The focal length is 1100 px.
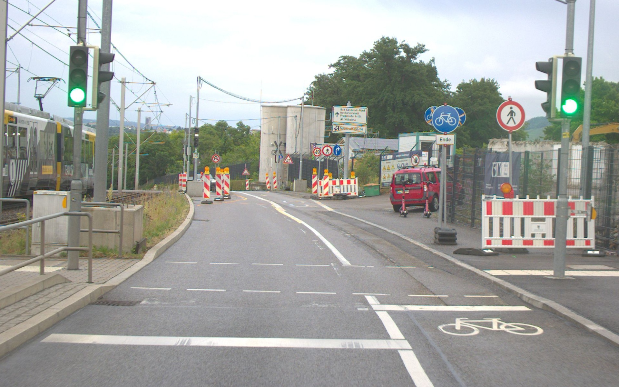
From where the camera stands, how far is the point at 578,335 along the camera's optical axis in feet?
34.3

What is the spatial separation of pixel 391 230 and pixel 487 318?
1668 cm

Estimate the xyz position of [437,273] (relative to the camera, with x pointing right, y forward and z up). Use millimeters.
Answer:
(2023, 17206, -1298)

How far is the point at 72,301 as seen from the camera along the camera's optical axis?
38.4 feet

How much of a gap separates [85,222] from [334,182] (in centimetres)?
4308

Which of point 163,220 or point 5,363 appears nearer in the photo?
point 5,363

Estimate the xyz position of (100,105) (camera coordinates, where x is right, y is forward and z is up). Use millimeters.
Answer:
(-2955, 15737, 1192)

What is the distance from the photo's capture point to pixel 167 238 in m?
22.6

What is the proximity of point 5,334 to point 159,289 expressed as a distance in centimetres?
461

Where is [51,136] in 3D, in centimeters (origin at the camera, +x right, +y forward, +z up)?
(-1007, 4338, 205)

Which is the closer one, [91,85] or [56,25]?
[91,85]

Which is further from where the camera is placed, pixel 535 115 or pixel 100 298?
pixel 535 115

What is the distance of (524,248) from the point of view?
21043mm

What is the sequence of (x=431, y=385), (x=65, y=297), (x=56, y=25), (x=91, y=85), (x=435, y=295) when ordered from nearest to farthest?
(x=431, y=385) → (x=65, y=297) → (x=435, y=295) → (x=91, y=85) → (x=56, y=25)

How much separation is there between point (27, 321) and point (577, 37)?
29.4 feet

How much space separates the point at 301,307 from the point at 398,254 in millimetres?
8388

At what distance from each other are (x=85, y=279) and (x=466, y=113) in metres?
11.4

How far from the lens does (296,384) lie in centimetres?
803

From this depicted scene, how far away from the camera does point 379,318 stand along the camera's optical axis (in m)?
11.6

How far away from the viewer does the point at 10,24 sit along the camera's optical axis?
111ft

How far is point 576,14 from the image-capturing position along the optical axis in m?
15.7

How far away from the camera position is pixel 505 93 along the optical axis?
2129cm

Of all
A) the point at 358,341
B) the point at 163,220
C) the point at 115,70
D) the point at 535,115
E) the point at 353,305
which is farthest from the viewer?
the point at 163,220
